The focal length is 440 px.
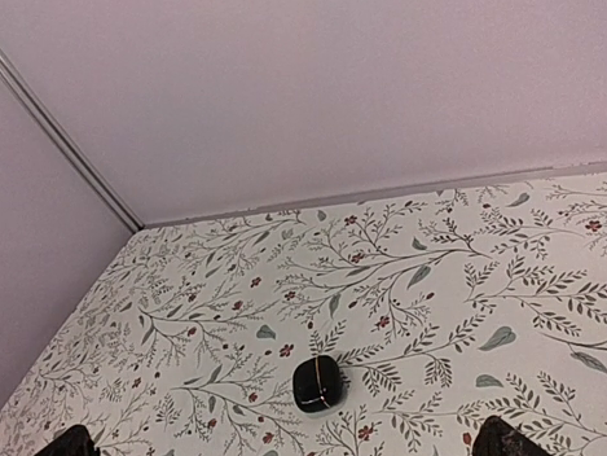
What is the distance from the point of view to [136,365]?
22.28 inches

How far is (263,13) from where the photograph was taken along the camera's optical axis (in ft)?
1.543

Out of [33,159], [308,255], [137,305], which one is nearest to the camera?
[308,255]

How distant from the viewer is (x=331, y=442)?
0.337 m

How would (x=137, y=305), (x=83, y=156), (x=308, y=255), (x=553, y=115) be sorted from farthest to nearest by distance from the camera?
1. (x=83, y=156)
2. (x=137, y=305)
3. (x=308, y=255)
4. (x=553, y=115)

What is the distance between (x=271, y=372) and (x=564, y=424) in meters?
0.284

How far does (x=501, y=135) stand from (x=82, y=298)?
0.838 metres

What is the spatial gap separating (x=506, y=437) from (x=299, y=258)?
47.9 cm

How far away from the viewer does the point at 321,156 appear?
0.593 m

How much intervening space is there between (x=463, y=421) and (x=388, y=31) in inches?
14.57

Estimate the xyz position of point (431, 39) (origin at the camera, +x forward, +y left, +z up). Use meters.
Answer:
(0.408, -0.132, 0.190)

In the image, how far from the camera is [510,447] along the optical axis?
0.079m

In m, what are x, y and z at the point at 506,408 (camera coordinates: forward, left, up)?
(0.281, -0.149, -0.131)

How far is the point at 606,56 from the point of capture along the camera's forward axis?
329mm

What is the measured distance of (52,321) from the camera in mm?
853

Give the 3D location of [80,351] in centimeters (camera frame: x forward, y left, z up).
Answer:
(68.3, 38.7, -21.8)

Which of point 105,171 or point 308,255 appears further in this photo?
point 105,171

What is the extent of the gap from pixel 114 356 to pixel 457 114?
1.908 ft

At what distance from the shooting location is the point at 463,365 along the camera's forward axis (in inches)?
12.94

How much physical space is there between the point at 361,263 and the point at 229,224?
1.031 ft

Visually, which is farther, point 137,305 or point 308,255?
point 137,305

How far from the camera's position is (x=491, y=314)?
0.350m

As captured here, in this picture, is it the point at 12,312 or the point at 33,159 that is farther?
the point at 33,159
